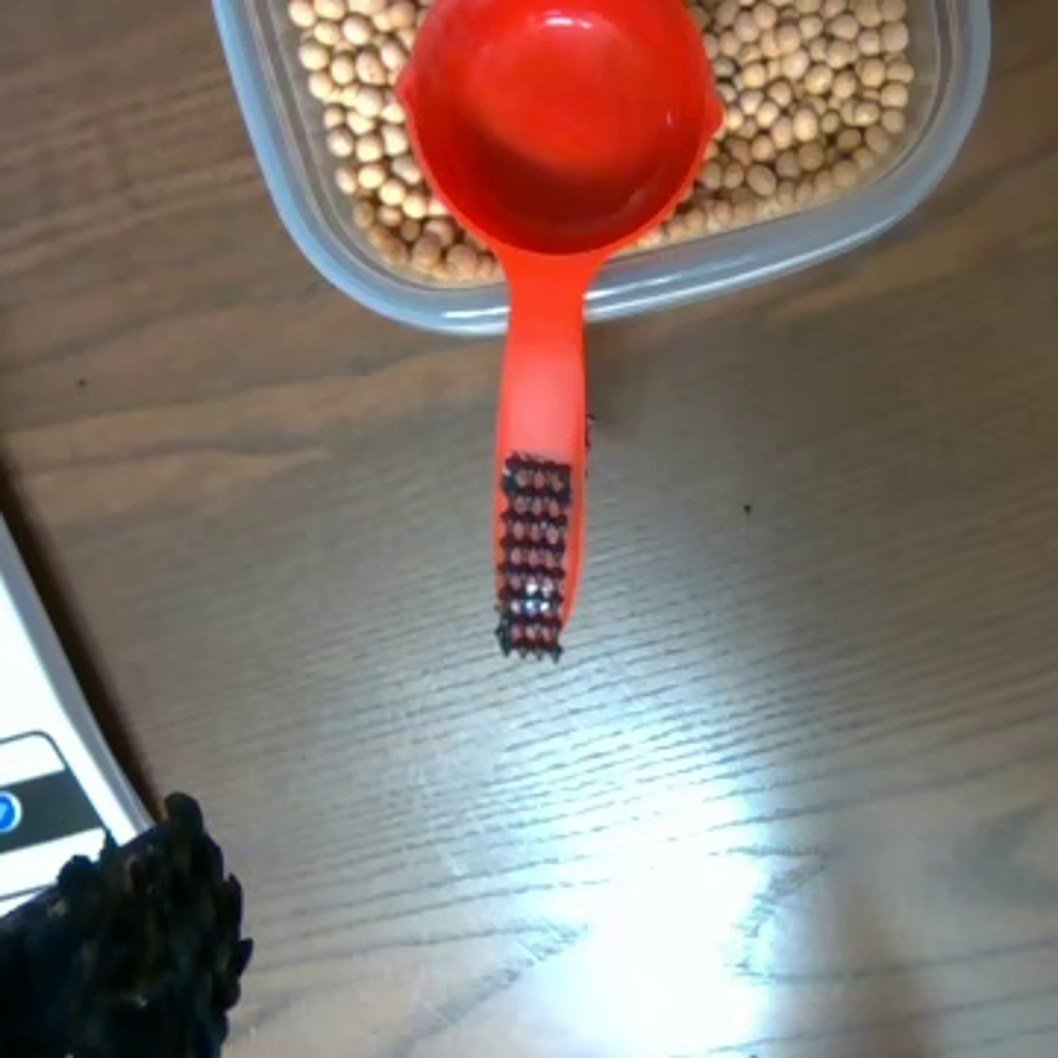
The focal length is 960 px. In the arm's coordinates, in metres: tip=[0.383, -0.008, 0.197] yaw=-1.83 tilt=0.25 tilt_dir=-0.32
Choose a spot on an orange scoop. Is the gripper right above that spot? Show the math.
Orange scoop: pixel (559, 104)
Where the gripper would land: (666, 515)
Offset right in the image: about -0.025 m
Offset up in the image: about 0.105 m
Image right, in the arm's axes = (cos(yaw), sin(yaw)) = (cos(-1.83), sin(-1.83)) = (-0.256, -0.967)
Image up, in the arm's axes = (-sin(yaw), cos(yaw)) = (0.967, -0.256)
Move = offset right * image right + offset up * image up = -0.025 * (-0.256, -0.967) + 0.105 * (0.967, -0.256) = (0.108, -0.003) m
Target = tip + move = (0.383, -0.008) + (0.108, -0.003) = (0.491, -0.011) m
Distance to move = sqrt(0.108^2 + (-0.003)^2) = 0.108 m
Lined up (within 0.02 m)? 0.108 >= 0.02, so no
